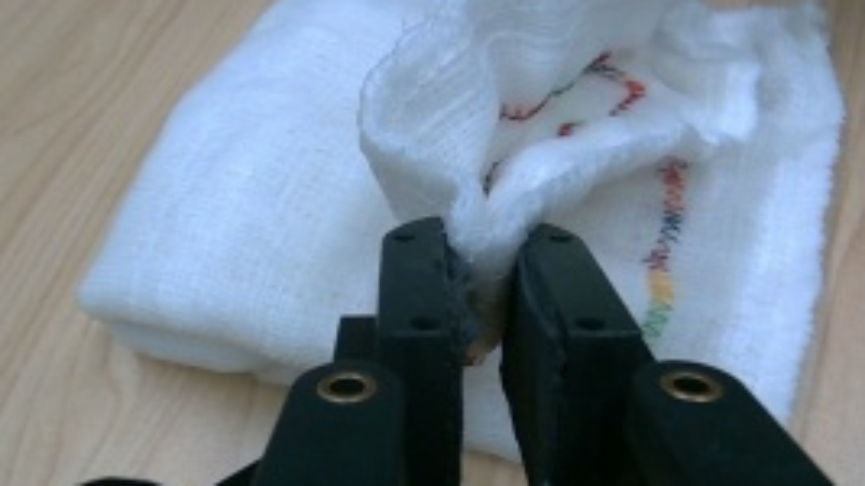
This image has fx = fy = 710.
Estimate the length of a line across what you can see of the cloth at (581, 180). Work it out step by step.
Real span ≈ 15.1 cm
Edge pixels: (167, 124), (822, 214)
Span in the image = sqrt((822 - 167)^2 + (214 - 124)^2) = 661 px
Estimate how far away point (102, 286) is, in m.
0.14
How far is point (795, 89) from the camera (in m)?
0.18
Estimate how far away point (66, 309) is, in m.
0.18
